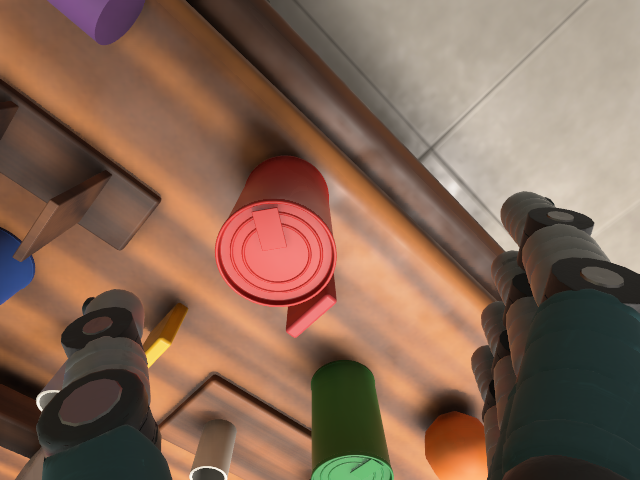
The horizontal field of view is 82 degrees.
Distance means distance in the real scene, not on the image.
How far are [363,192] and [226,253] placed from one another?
13.4cm

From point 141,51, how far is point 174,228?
0.427 feet

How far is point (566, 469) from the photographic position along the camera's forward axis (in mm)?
40

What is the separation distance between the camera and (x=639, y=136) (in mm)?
1035

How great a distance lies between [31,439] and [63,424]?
0.37m

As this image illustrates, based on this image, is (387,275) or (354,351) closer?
(387,275)

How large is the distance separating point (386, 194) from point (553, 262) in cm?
24.1

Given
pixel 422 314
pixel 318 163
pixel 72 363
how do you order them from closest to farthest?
pixel 72 363 < pixel 318 163 < pixel 422 314

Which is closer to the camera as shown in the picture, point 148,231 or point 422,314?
point 148,231

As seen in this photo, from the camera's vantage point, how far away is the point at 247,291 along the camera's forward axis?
217mm

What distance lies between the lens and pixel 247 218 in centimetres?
19.6

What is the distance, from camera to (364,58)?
932mm

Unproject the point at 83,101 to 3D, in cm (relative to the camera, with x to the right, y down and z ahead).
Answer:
(-16.7, -9.8, 25.8)

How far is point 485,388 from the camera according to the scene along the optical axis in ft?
0.46

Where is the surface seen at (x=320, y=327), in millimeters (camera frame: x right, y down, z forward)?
(0, 84, 351)

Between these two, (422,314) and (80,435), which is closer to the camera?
(80,435)

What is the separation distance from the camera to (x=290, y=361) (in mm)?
370

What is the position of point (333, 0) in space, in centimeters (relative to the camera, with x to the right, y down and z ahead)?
(3.2, -57.5, 87.5)

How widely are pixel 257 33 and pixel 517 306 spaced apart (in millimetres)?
275

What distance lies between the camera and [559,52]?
936mm

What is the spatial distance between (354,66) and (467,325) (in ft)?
2.60

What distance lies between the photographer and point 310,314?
0.28 metres

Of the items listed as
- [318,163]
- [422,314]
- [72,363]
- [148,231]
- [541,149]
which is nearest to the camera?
[72,363]
